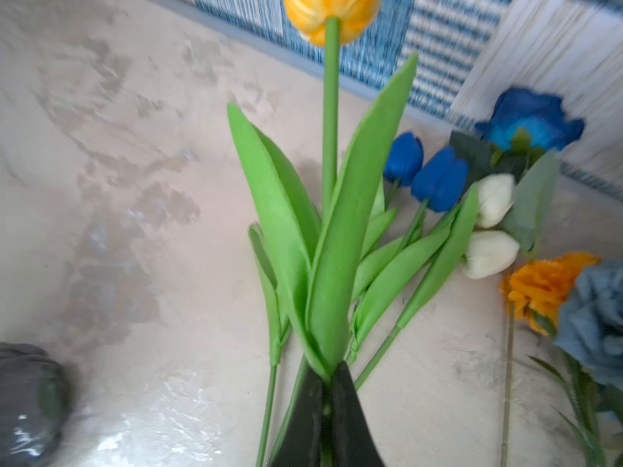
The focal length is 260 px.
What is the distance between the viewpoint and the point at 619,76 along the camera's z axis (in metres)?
0.181

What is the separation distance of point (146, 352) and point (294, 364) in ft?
0.388

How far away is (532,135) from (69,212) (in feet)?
1.340

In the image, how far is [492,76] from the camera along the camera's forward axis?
8.94 inches

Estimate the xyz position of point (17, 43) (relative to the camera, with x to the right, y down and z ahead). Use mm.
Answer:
(-336, -205, 319)

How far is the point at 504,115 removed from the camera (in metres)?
0.213

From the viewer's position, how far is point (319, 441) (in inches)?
2.58

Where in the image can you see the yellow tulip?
(328,11)

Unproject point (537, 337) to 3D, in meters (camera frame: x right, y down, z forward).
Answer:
(0.183, 0.079, 0.203)

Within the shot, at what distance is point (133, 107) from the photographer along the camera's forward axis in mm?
285

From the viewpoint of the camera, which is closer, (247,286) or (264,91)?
(247,286)

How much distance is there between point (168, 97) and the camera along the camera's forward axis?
287 mm

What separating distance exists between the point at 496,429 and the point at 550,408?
4.5 centimetres

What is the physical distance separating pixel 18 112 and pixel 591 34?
51.5 cm

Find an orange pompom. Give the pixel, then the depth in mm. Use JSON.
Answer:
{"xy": [542, 283], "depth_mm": 172}

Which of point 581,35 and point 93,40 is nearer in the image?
point 581,35

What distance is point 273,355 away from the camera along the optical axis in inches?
7.88

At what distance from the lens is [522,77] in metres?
0.215

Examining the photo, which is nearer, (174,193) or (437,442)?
(437,442)
